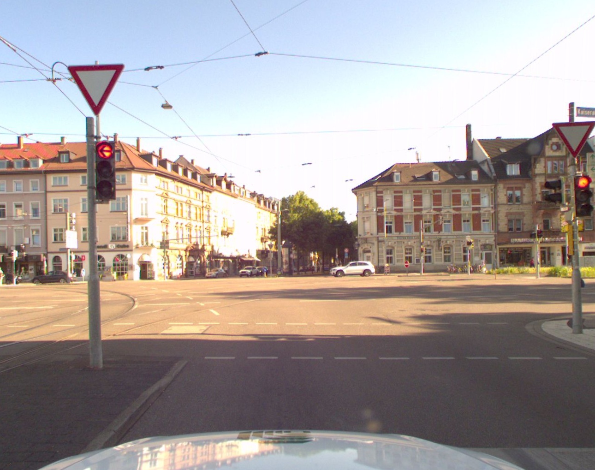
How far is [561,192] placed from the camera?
9440 millimetres

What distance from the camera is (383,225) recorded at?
58538 millimetres

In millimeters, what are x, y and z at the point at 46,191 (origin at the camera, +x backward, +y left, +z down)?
(-56625, 32797, -5578)

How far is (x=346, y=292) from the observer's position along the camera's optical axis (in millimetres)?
20957

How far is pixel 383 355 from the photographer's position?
7.18m

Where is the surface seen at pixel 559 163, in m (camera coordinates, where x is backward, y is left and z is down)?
(-59.70, -33.00, -8.78)

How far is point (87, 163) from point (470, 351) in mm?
6653

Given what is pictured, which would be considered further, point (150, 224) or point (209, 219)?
point (209, 219)

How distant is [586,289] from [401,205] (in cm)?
3881

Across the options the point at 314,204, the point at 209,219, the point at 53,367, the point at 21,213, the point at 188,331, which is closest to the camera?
the point at 53,367

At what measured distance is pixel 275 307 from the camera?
1408 centimetres

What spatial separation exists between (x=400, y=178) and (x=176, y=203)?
31787 mm

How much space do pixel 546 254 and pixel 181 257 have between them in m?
52.6

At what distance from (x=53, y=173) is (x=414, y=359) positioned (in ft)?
199

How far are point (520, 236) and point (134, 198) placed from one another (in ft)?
164

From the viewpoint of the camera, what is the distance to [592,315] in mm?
11534

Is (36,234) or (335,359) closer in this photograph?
(335,359)

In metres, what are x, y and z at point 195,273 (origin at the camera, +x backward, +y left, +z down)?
(-68.87, 16.13, 5.95)

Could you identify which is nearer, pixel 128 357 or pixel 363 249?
pixel 128 357

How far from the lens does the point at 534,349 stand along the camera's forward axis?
25.5 ft

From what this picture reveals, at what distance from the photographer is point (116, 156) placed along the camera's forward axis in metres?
6.30

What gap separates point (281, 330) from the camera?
9476 mm

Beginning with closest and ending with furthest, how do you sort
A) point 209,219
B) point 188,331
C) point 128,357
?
1. point 128,357
2. point 188,331
3. point 209,219
